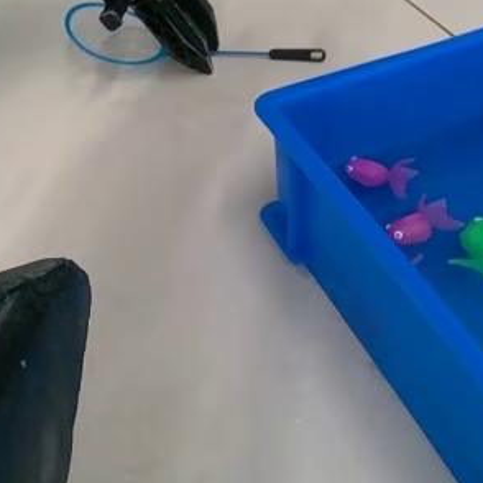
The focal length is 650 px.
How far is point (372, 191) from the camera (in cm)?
34.7
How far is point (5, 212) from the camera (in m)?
0.370
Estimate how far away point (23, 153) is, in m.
0.407
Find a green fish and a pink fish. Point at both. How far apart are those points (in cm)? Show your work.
Green fish: at (478, 237), depth ≈ 31.0 cm
Pink fish: at (365, 171), depth ≈ 34.0 cm
Difference in the image plane ≈ 6.1 cm
Depth difference = 34.0 - 31.0 = 3.0 cm
Straight-line distance = √(difference in the image plane² + depth difference²) = √(6.1² + 3.0²) = 6.8 cm
